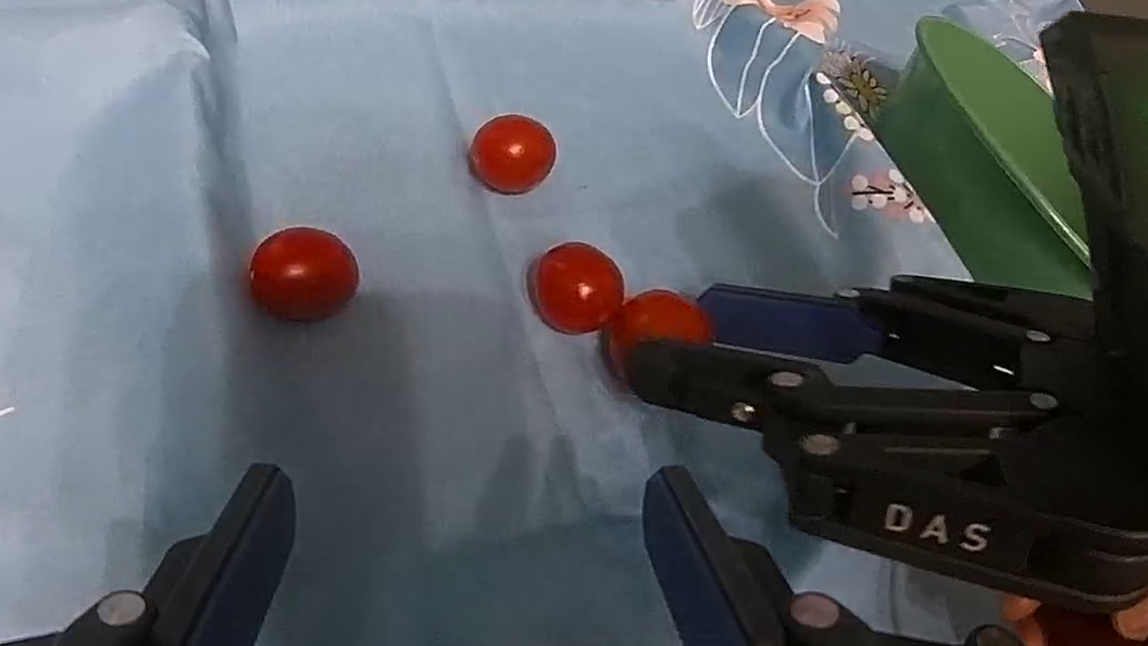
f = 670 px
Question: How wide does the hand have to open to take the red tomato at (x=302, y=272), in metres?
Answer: About 0.030 metres.

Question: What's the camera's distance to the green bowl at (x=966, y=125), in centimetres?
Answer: About 22.2 centimetres.

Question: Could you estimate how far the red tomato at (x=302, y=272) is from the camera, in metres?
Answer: About 0.172 metres.

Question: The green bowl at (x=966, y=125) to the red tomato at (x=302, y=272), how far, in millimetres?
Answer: About 269 millimetres.

